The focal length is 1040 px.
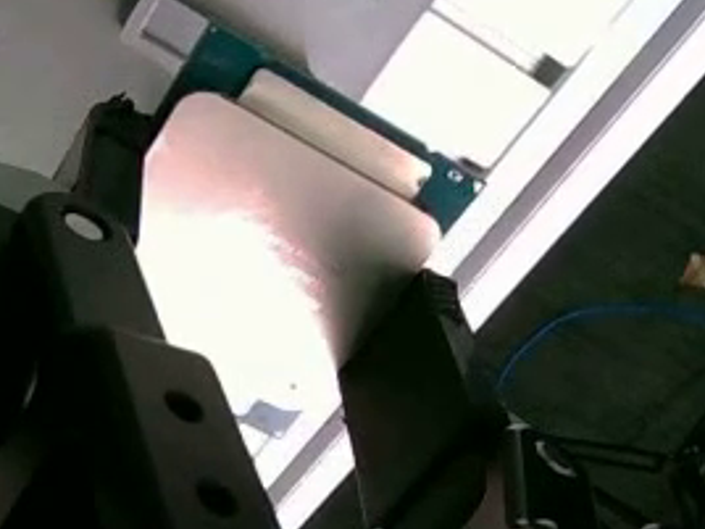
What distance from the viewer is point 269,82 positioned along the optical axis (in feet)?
0.487

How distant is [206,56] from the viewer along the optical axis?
145 mm

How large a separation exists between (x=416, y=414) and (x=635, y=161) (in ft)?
3.886

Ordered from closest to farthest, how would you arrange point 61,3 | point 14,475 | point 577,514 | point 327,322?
1. point 14,475
2. point 577,514
3. point 327,322
4. point 61,3

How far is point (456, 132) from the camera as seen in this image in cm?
34.3

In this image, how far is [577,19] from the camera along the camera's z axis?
1.087 ft

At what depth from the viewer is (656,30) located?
33.7 centimetres

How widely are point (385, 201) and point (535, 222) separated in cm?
21.5

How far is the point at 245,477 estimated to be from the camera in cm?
8.3

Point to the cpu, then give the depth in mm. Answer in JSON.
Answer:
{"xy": [264, 227], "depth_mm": 152}

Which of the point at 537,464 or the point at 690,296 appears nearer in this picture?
the point at 537,464

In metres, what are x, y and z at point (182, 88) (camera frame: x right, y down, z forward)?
(-0.024, -0.025, 0.145)

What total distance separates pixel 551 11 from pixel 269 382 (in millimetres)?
206

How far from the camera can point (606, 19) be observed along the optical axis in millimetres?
333

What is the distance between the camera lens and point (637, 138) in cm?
35.3

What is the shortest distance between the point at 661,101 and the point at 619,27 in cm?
2.9

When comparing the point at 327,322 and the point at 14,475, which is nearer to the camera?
the point at 14,475

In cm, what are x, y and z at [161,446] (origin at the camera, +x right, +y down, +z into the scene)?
(-1.5, 1.4, 8.0)
